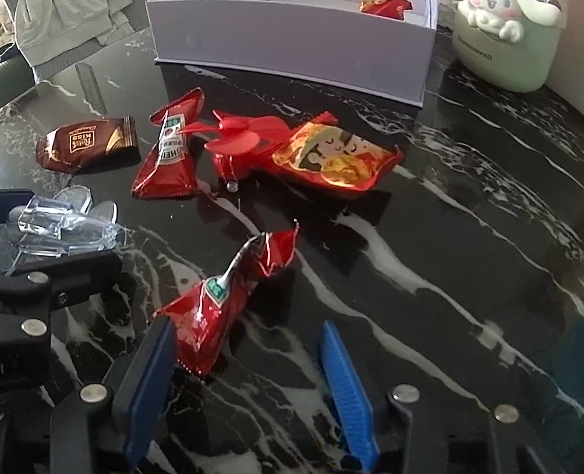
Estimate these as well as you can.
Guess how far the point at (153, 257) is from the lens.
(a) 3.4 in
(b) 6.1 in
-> (b) 6.1 in
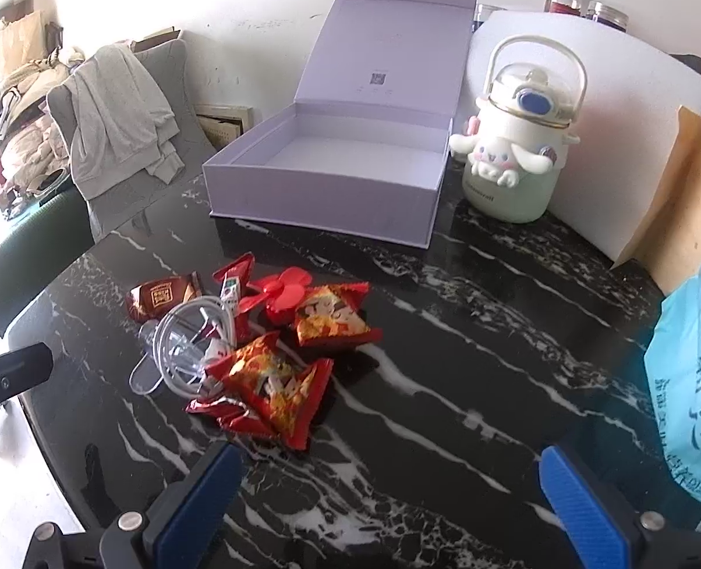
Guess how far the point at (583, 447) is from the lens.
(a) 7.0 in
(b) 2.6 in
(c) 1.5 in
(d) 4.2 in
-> (a) 7.0 in
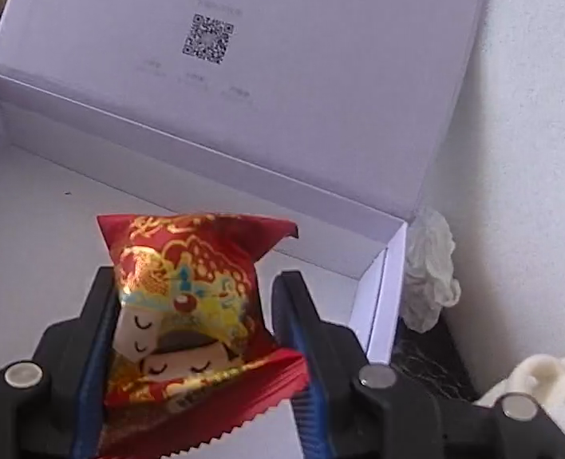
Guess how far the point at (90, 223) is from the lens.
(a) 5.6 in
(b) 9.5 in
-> (b) 9.5 in
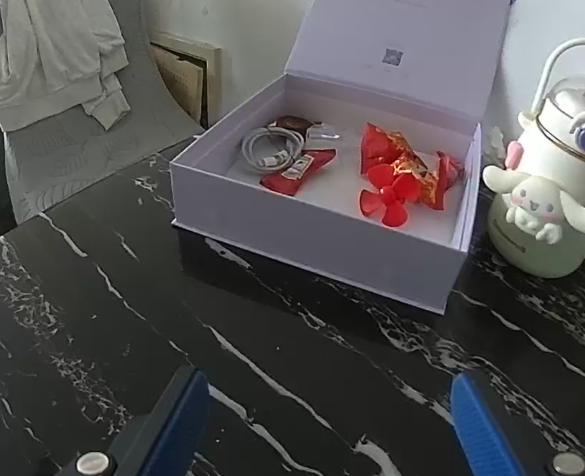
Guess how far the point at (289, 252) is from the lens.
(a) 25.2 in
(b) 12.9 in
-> (b) 12.9 in
